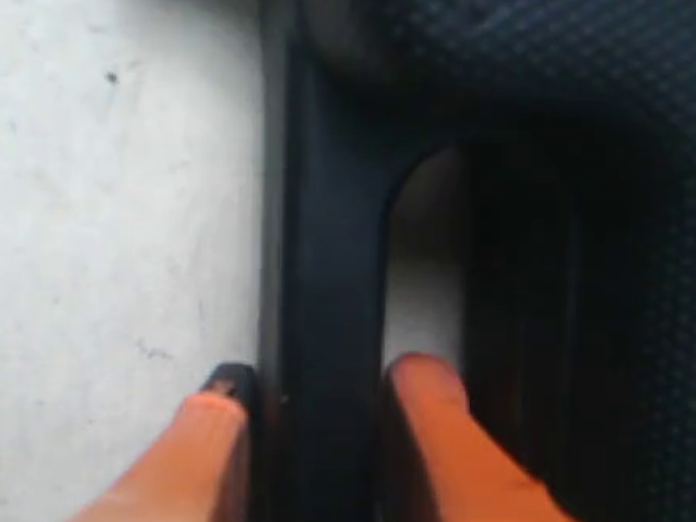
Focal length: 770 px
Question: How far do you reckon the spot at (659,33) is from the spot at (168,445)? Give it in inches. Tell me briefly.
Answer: The Euclidean distance from the spot at (659,33) to the spot at (168,445) measures 2.8 inches.

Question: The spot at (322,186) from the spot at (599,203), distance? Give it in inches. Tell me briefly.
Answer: The distance separating the spot at (322,186) and the spot at (599,203) is roughly 1.4 inches.

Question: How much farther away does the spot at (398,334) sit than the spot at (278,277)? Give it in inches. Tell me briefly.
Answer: Relative to the spot at (278,277), the spot at (398,334) is further back by 1.2 inches.

